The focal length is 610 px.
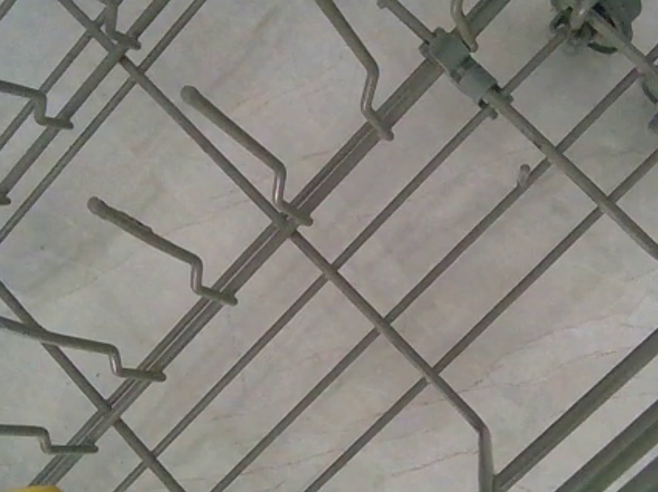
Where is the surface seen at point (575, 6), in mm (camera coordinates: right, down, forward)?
(89, -86, 220)

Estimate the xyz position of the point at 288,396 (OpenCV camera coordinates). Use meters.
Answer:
(-0.018, 0.068, 0.270)

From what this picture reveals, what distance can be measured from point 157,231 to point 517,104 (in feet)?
0.56

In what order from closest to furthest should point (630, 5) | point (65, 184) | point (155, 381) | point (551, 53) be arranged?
point (630, 5)
point (551, 53)
point (155, 381)
point (65, 184)

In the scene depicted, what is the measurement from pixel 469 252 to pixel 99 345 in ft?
0.56

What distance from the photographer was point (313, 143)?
0.28 m

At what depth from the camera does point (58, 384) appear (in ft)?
0.98

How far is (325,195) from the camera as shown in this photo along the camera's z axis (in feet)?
0.89

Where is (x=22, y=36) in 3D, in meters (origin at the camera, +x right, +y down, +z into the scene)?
(-0.151, -0.103, 0.315)

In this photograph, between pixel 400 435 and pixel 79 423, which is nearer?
pixel 400 435

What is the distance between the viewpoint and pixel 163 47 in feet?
0.97

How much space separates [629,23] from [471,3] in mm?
68

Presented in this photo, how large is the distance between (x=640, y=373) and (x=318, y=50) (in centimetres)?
19.4

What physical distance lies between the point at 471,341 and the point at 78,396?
189mm

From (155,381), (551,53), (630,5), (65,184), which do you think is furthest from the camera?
(65,184)

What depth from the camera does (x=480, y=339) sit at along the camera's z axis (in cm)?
25.1

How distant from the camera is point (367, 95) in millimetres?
267

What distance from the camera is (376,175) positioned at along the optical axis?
268 mm

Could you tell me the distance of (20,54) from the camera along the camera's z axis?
1.033 ft

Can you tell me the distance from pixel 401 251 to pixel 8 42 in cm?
22.3

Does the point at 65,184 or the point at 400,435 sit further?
the point at 65,184

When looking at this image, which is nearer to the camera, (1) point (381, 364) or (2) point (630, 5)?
(2) point (630, 5)

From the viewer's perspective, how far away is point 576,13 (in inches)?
8.60
